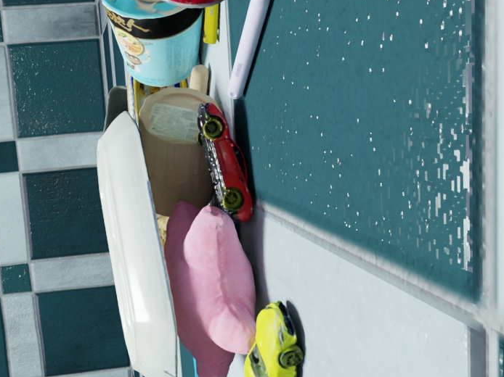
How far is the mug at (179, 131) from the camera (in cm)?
66.9
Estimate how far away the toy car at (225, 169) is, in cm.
56.3
